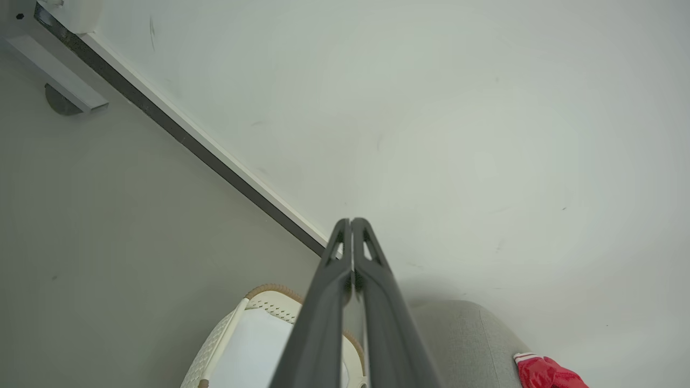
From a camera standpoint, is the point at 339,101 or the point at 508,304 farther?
the point at 508,304

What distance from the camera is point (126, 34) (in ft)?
1.677

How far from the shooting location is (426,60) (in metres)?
0.472

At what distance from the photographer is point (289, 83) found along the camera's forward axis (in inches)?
20.83

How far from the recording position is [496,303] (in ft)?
2.699

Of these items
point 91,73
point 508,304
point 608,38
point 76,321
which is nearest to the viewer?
point 76,321

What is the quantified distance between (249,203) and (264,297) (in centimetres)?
31.6

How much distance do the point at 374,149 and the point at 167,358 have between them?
546mm

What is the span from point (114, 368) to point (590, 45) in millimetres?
914

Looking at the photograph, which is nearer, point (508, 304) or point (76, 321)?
point (76, 321)

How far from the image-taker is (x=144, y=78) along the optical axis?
56.0cm

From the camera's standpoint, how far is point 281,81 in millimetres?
529

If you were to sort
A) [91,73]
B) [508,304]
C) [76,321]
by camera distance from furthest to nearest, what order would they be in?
[508,304], [91,73], [76,321]

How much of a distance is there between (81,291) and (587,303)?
1.206 metres

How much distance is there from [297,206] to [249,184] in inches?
5.45

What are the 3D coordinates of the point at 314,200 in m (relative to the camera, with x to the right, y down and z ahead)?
(-0.081, -0.015, 0.693)

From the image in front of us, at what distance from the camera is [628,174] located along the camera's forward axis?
53.4cm

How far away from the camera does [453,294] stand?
83.0 centimetres

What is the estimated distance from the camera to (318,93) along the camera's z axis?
0.532m

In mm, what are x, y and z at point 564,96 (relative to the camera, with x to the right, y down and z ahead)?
(407, -205, 471)

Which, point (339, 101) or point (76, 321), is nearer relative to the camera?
point (76, 321)

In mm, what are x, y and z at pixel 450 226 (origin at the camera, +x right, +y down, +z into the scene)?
(272, 54, 679)

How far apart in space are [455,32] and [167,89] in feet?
1.971
